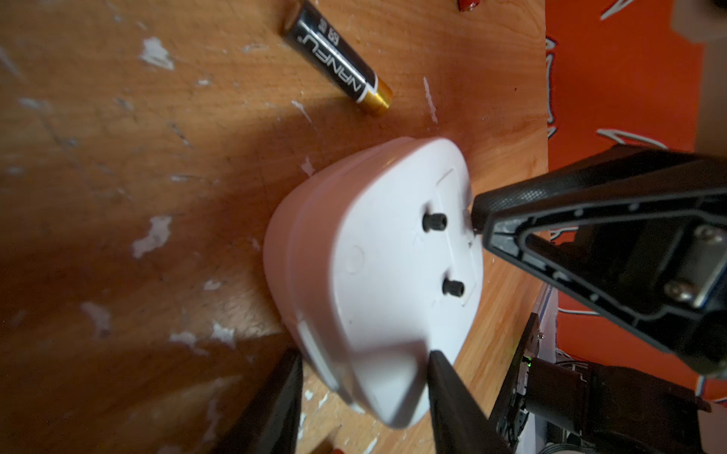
Which ways, and how much each, should the gripper shift so its fingertips land on the black-and-gold AA battery? Use cm. Tell me briefly.
Answer:
I'd say 1.1 cm to the left, 9.5 cm up and 4.5 cm forward.
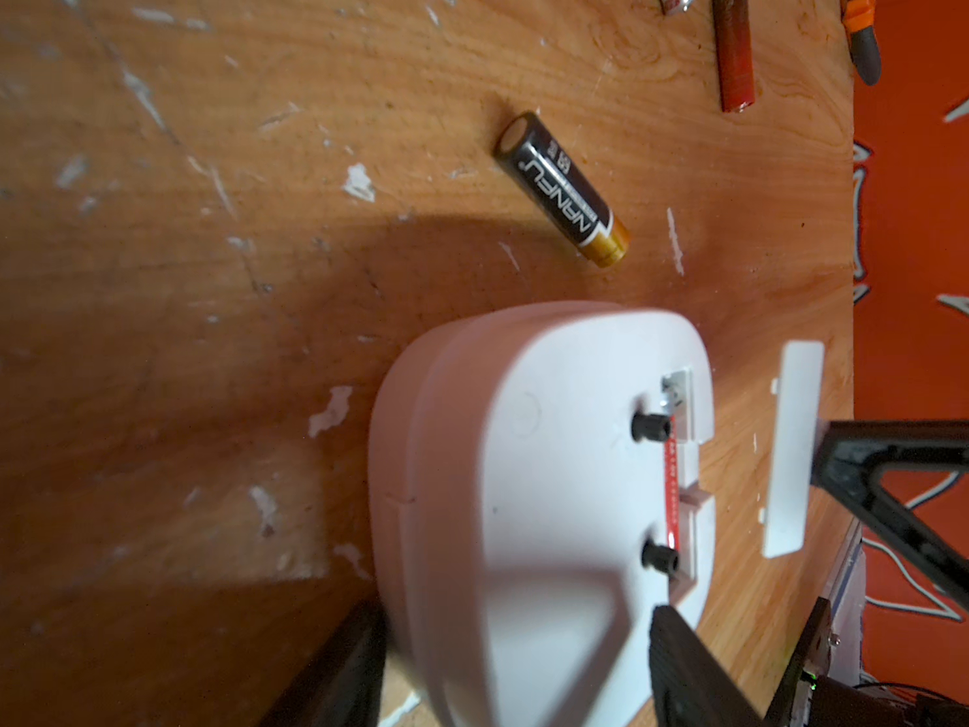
Which ways, and how much each, should the gripper shift so its fingertips land on the white alarm at pixel [529, 475]? Use cm. Tell me briefly.
Answer:
I'd say 0.2 cm to the right, 3.9 cm up and 0.0 cm back.
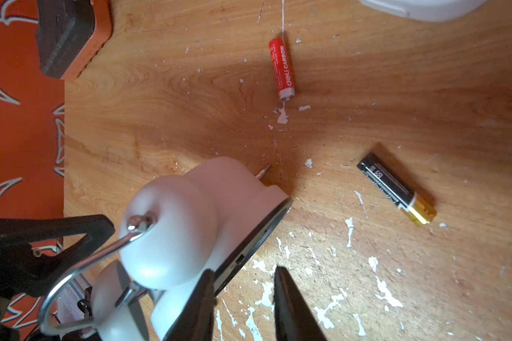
Which ways, and how much each, should the gripper shift so its fingertips land on the red battery at pixel [282, 68]? Use cm. Tell me briefly.
Answer:
I'd say 2.8 cm to the right, 6.4 cm up and 13.0 cm forward.
